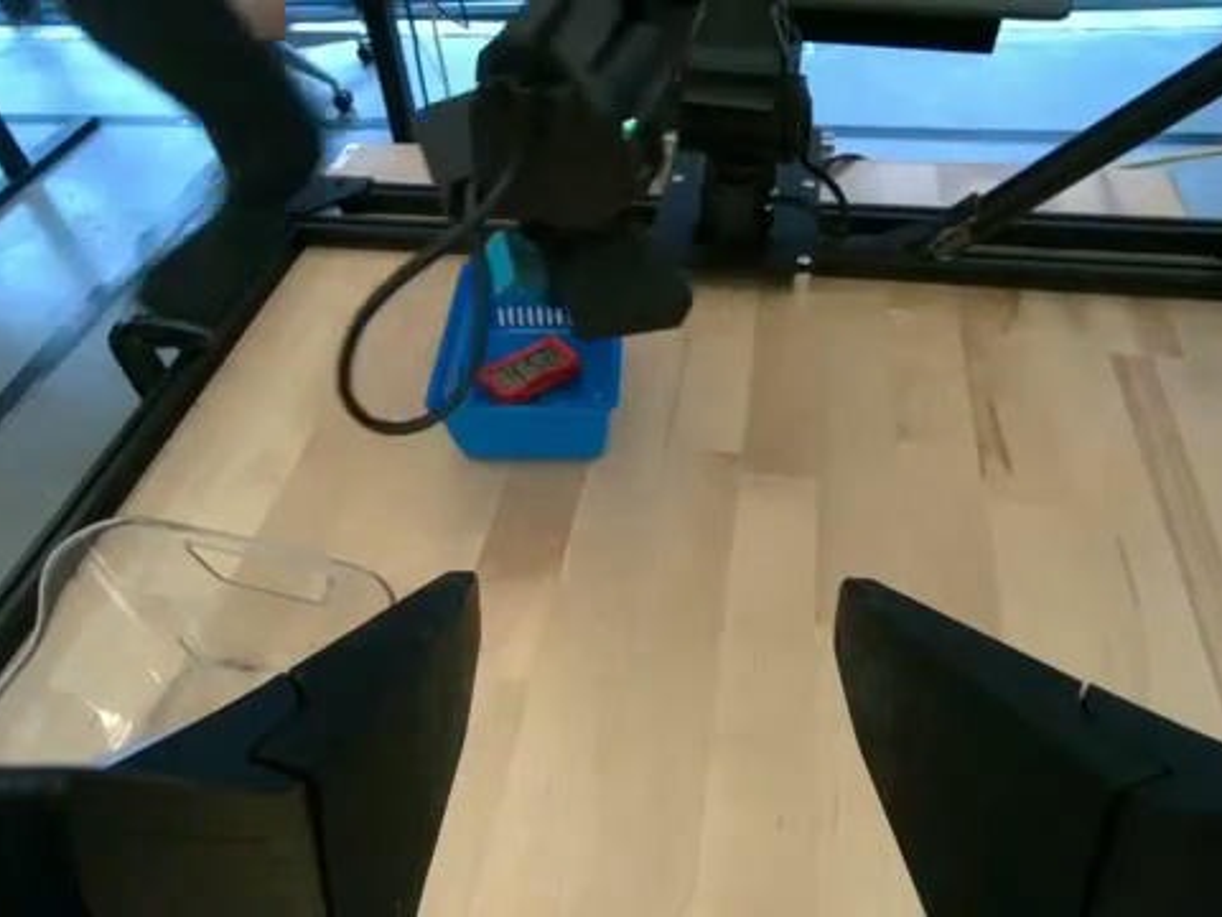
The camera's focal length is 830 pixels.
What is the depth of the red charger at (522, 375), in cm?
57.4
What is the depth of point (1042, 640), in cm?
41.4
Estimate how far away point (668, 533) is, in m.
0.477
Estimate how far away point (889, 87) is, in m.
2.521
